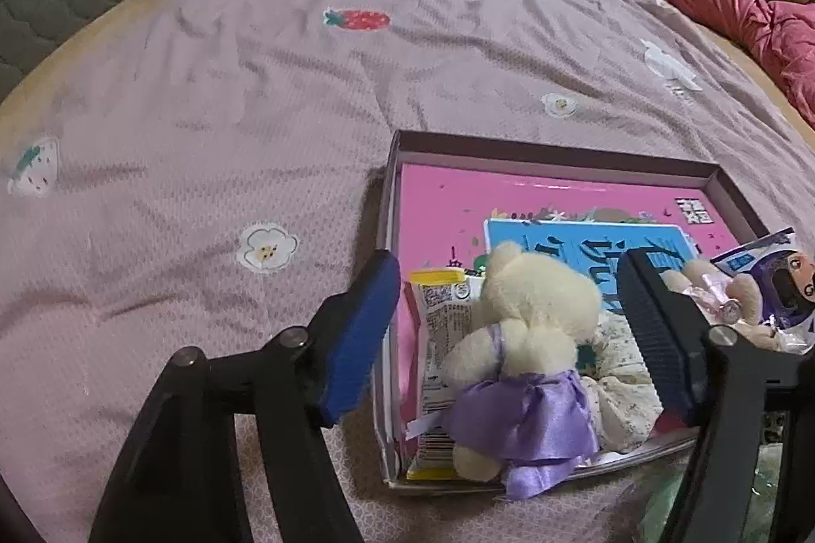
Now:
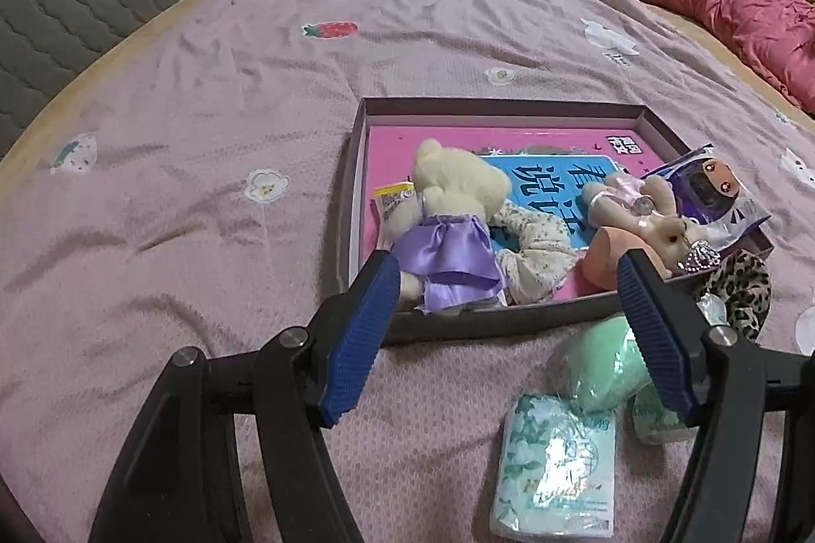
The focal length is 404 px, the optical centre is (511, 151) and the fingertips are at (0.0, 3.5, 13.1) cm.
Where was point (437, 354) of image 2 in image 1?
[499, 508]
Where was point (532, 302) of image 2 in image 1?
[616, 452]
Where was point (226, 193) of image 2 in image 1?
[214, 255]
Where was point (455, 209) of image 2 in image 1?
[546, 360]
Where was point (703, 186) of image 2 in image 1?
[786, 285]
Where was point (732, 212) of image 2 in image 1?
[811, 319]
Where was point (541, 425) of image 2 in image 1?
out of view
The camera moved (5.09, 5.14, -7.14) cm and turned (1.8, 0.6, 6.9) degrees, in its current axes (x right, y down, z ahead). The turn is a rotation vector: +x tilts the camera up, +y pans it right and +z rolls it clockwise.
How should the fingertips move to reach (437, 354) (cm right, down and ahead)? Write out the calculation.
Same point in image 1: (499, 508)
Lens distortion: too large to triangulate
Depth by eye ≈ 19.0 cm
Right of the camera ≈ -3.9 cm
Down from the camera ≈ 10.7 cm
From the fingertips = (right, down, depth) - fingertips = (-3.9, 10.7, 19.0) - (0.0, 3.5, 13.1) = (-3.9, 7.2, 5.9) cm
Between the fingers? no
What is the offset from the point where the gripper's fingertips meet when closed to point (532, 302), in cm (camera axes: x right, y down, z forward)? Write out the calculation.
Same point in image 1: (616, 452)
Lens distortion: too large to triangulate
Depth by eye ≈ 21.1 cm
Right of the camera ≈ 1.2 cm
Down from the camera ≈ 8.4 cm
From the fingertips = (right, down, depth) - fingertips = (1.2, 8.4, 21.1) - (0.0, 3.5, 13.1) = (1.2, 4.9, 8.0) cm
Between the fingers? no
